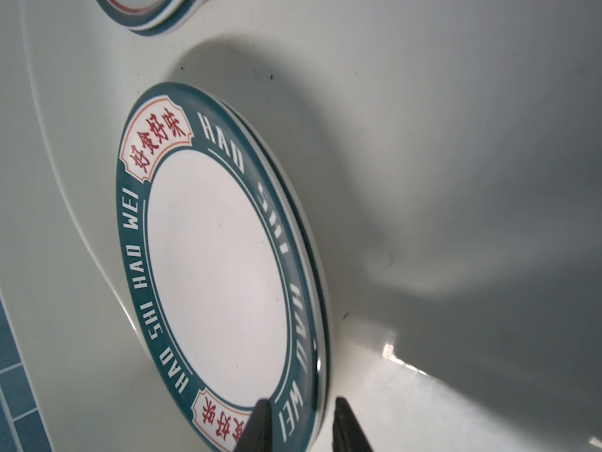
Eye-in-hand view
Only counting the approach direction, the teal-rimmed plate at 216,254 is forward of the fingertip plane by 64 millimeters.
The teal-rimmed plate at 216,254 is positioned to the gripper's left.
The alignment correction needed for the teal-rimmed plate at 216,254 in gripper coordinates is 37 millimeters left and 20 millimeters up.
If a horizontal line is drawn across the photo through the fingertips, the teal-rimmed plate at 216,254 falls above it.
